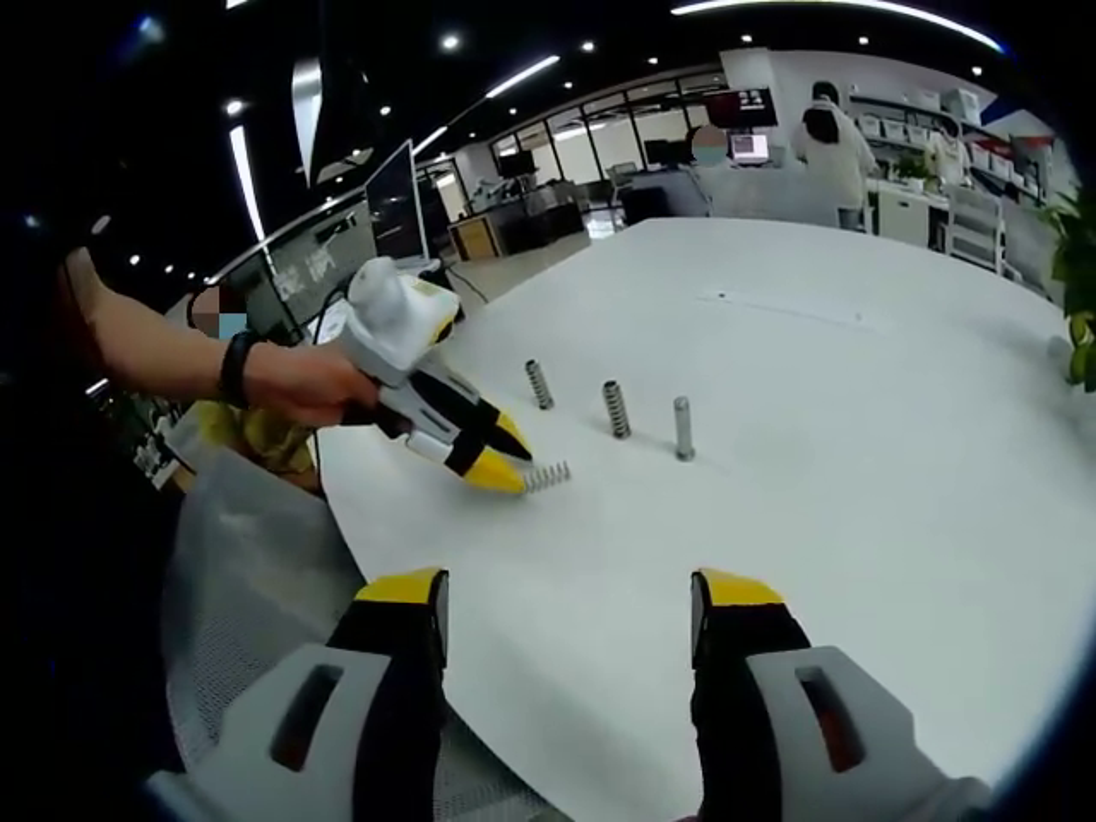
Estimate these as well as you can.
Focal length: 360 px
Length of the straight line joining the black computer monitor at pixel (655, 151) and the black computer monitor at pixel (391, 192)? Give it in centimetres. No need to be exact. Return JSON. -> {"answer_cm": 526}
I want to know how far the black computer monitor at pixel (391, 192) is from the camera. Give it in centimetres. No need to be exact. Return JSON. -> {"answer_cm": 56}
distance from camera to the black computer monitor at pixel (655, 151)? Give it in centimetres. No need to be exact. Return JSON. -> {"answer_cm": 415}
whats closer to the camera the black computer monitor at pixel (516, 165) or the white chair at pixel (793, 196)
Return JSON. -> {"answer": "white chair"}
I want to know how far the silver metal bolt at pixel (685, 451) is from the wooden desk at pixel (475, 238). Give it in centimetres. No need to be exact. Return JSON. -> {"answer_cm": 539}
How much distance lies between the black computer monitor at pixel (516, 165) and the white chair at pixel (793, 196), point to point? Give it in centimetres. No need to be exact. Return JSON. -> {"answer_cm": 466}
